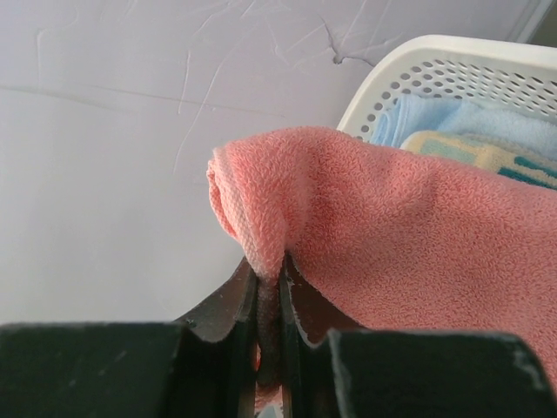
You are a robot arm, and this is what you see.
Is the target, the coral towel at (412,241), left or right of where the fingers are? Right.
